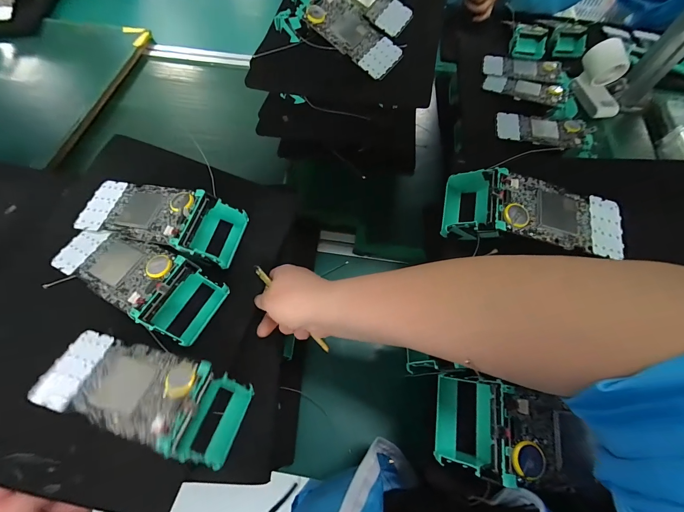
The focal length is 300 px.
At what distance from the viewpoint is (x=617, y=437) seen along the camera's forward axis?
159mm

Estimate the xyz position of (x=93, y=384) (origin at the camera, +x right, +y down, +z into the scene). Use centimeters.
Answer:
(-22.1, 11.4, 26.9)

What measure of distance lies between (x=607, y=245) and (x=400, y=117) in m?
0.383

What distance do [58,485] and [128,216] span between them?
0.815ft

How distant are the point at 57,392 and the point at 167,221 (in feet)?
0.580

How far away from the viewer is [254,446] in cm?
30.7

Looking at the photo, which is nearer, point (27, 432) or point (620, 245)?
point (27, 432)

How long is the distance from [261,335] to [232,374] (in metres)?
0.050

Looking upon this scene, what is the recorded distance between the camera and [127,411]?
255 mm

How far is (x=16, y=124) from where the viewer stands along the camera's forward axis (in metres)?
0.892

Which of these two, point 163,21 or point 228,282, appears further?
point 163,21

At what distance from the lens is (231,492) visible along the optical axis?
0.800m

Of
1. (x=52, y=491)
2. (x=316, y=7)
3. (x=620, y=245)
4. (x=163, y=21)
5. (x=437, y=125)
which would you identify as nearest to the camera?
(x=52, y=491)

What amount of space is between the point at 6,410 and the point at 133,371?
101 mm

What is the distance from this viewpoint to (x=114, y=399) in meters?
0.260

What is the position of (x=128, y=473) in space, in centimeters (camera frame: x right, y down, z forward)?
(-18.9, 19.2, 26.8)

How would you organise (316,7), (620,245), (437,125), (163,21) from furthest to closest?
(163,21), (437,125), (316,7), (620,245)

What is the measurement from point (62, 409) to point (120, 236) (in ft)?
0.540

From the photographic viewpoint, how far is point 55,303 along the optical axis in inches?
11.88

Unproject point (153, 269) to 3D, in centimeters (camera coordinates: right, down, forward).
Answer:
(-18.7, 1.3, 30.1)

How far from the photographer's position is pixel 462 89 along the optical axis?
52.7 cm

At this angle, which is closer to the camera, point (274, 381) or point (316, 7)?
point (274, 381)

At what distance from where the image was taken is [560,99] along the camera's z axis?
510 millimetres
